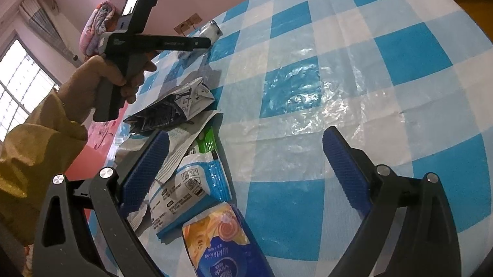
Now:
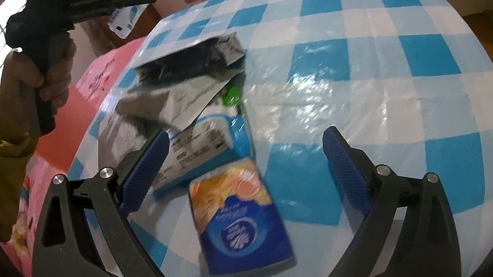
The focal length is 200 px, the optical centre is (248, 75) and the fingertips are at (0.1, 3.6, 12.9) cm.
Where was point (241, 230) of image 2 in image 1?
[225, 267]
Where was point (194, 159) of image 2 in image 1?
[180, 206]
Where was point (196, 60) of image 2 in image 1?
[166, 114]
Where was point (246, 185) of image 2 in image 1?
[226, 227]
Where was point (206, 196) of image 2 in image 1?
[196, 237]
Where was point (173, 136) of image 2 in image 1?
[160, 186]
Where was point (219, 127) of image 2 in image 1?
[196, 176]
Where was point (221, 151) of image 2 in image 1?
[201, 198]
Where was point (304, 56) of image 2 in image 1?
[275, 83]
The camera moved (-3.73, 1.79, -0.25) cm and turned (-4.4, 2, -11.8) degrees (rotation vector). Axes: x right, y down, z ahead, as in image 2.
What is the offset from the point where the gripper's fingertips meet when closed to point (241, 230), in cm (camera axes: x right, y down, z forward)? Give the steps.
In image 1: (225, 267)
Lens distortion: too large to triangulate
Depth by eye: about 9.2 cm
Right of the camera: about -0.4 cm
Down from the camera: about 9.3 cm
Offset = (right, down, depth) - fingertips = (-0.4, 9.3, 9.2) - (0.1, 3.6, 12.9) = (-0.5, 5.7, -3.7) cm
Between the fingers? no
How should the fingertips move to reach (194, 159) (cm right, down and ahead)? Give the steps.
In image 1: (180, 206)
Lens distortion: too large to triangulate
Depth by eye: about 13.4 cm
Right of the camera: about -4.0 cm
Down from the camera: about 6.2 cm
Offset = (right, down, depth) - fingertips = (-4.0, 6.2, 13.4) - (0.1, 3.6, 12.9) = (-4.1, 2.6, 0.5) cm
Between the fingers? no
